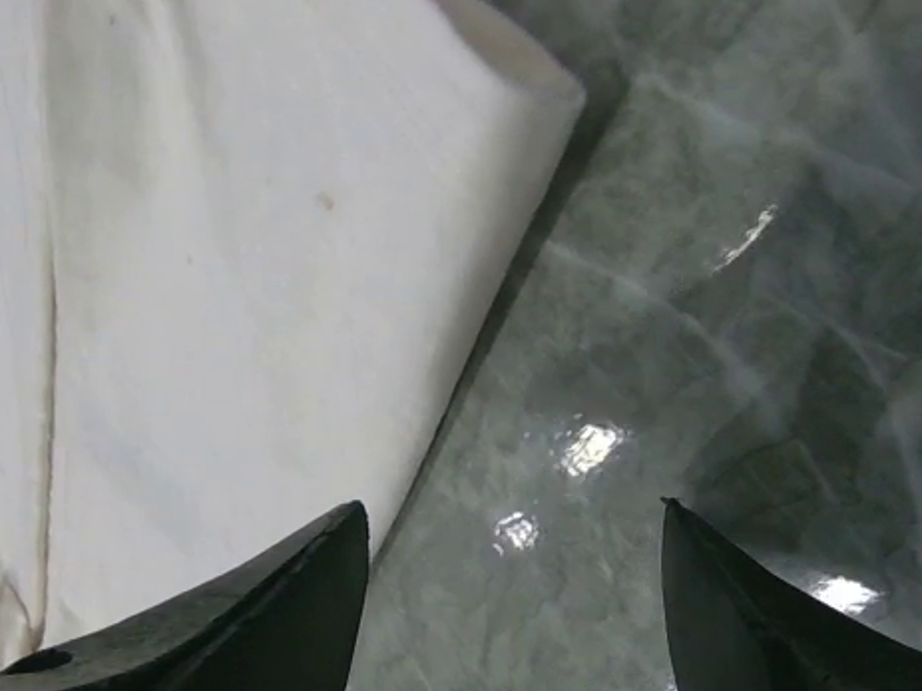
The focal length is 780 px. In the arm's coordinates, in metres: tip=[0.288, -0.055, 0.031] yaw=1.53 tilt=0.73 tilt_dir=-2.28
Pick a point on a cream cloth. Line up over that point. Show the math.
Cream cloth: at (212, 198)
Where the gripper would land: (571, 481)
Error right in the picture ≈ -0.106 m
Error up in the picture ≈ 0.049 m
Picture right, in the arm's axes = (cos(yaw), sin(yaw)) = (cos(1.53), sin(1.53)) = (0.041, 0.999)
Picture up, in the arm's axes = (-sin(yaw), cos(yaw)) = (-0.999, 0.041)
Move = error right × picture right + error up × picture up = -0.106 × (0.041, 0.999) + 0.049 × (-0.999, 0.041) = (-0.053, -0.104) m
New position = tip + move = (0.288, -0.055) + (-0.053, -0.104) = (0.235, -0.159) m
Distance to move = √((-0.053)² + (-0.104)²) = 0.117 m
Lined up before the move (within 0.02 m)? 0.117 ≥ 0.02, so no
